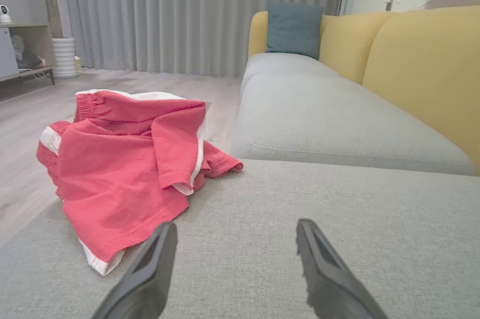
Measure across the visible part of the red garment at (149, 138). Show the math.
Physical span ~ 20.0 cm
Endpoints: (63, 205), (198, 101)
Apparent span = sqrt((198 - 63)**2 + (205 - 101)**2) = 170 px
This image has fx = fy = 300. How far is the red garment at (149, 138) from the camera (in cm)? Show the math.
Distance from the camera = focal length * physical span / apparent span = 300 * 20.0 / 170 = 35.3 cm
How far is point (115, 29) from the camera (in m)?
3.437
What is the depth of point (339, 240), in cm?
30.9
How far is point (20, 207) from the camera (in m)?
1.037
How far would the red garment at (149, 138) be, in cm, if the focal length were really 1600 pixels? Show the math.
Distance from the camera = focal length * physical span / apparent span = 1600 * 20.0 / 170 = 188.2 cm
